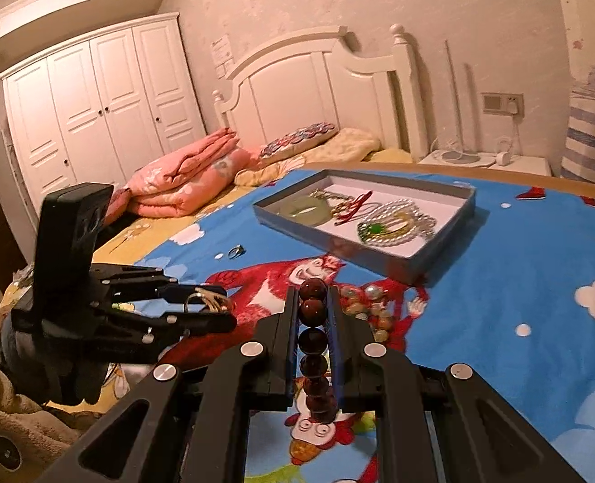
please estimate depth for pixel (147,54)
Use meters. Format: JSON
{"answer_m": 1.74}

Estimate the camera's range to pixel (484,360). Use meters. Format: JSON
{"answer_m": 0.15}

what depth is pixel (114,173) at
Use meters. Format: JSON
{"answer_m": 1.88}

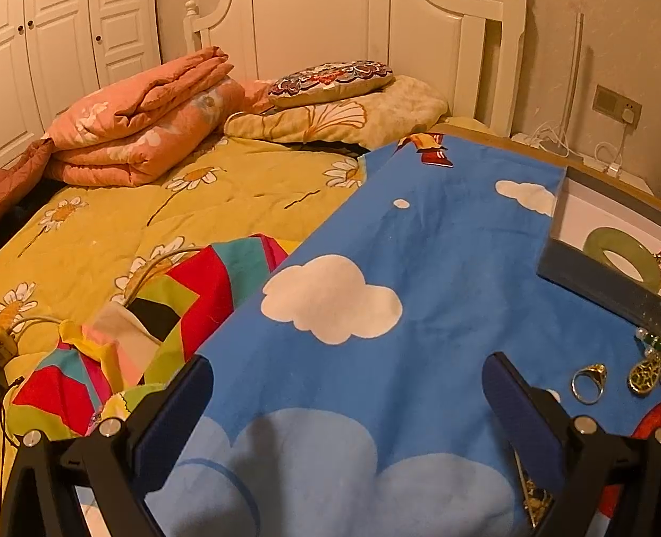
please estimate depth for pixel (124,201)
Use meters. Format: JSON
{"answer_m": 0.67}

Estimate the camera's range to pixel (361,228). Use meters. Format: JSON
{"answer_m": 0.23}

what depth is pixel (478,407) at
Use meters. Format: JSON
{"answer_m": 0.13}

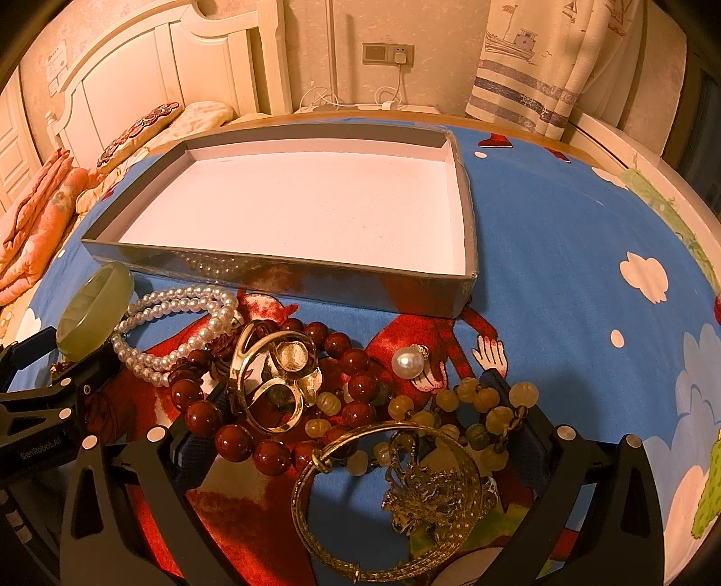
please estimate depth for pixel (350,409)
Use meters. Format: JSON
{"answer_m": 0.09}

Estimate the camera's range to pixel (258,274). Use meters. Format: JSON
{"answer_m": 0.13}

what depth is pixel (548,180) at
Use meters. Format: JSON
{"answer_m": 0.22}

